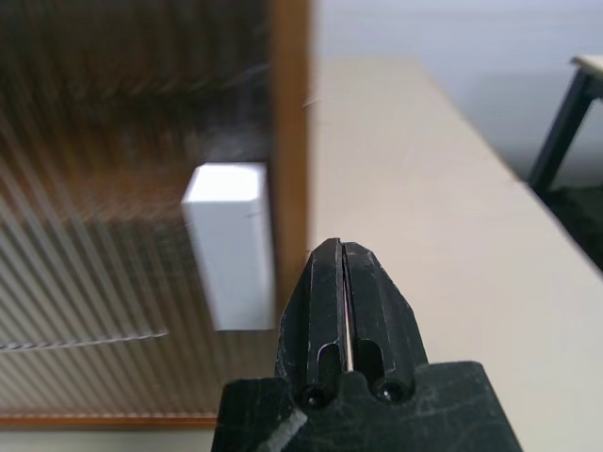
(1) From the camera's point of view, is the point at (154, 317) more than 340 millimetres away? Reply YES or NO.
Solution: NO
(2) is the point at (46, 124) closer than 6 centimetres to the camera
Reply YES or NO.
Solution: NO
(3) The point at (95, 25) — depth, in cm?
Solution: 7.7 centimetres
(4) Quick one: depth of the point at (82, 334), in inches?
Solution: 5.7 inches
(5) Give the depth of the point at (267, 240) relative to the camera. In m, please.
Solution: 0.102 metres
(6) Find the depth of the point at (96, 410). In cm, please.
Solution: 18.7 centimetres
